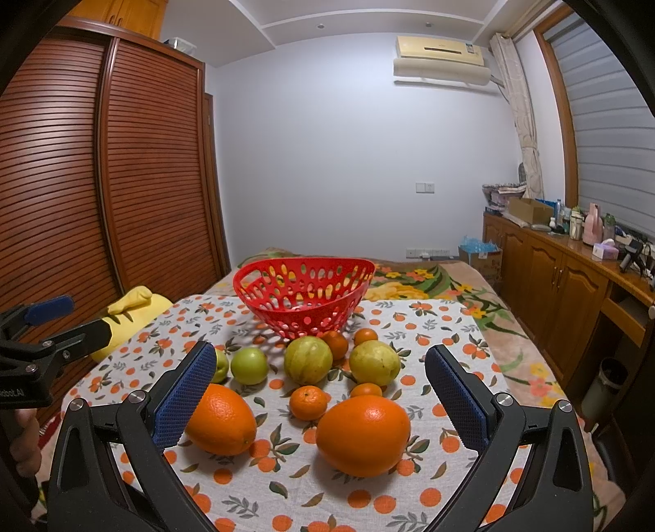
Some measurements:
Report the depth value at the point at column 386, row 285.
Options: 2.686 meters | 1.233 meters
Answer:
1.233 meters
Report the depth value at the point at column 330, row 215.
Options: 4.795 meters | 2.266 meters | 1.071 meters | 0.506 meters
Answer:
2.266 meters
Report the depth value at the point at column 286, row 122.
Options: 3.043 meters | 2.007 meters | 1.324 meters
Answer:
2.007 meters
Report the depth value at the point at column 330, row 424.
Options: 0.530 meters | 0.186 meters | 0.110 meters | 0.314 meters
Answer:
0.186 meters
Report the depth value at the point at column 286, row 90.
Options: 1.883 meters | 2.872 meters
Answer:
1.883 meters
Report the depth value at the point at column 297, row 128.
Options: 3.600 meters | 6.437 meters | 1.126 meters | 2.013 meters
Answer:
2.013 meters
